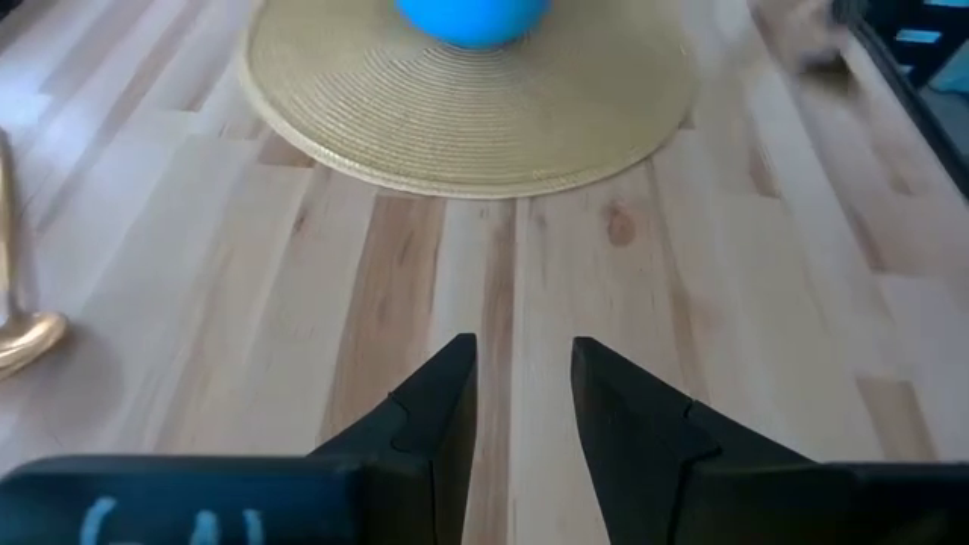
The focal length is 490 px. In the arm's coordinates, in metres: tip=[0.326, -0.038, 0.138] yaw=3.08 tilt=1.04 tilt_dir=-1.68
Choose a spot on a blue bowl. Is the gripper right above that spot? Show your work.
Blue bowl: at (473, 23)
Spot straight below the gripper: (482, 529)
Offset right in the picture ≈ -0.016 m
Offset up in the picture ≈ 0.337 m
Picture right, in the arm's axes = (cos(yaw), sin(yaw)) = (cos(3.08), sin(3.08)) = (-0.998, 0.062)
Picture up, in the arm's axes = (-sin(yaw), cos(yaw)) = (-0.062, -0.998)
Move = offset right × picture right + offset up × picture up = -0.016 × (-0.998, 0.062) + 0.337 × (-0.062, -0.998) = (-0.005, -0.337) m
Goal = tip + move = (0.326, -0.038) + (-0.005, -0.337) = (0.321, -0.375) m
Length of the move = √((-0.005)² + (-0.337)²) = 0.337 m
Lined up (within 0.02 m)? 0.337 ≥ 0.02, so no
